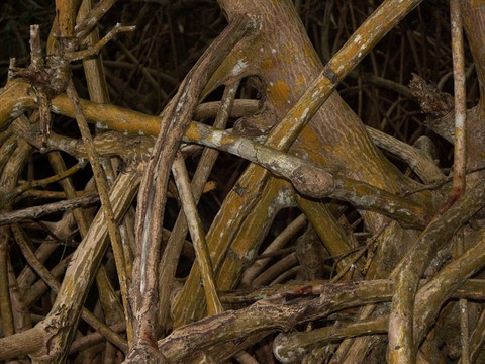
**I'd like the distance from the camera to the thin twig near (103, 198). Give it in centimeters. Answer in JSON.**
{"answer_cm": 241.3}

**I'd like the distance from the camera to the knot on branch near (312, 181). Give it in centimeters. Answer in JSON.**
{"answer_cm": 234.7}

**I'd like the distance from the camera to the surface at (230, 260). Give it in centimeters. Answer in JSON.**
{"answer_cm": 267.7}

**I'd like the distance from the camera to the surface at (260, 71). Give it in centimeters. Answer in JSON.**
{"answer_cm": 269.8}

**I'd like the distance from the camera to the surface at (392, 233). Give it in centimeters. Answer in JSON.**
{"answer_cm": 260.6}

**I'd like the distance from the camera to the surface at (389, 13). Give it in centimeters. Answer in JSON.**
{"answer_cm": 253.5}

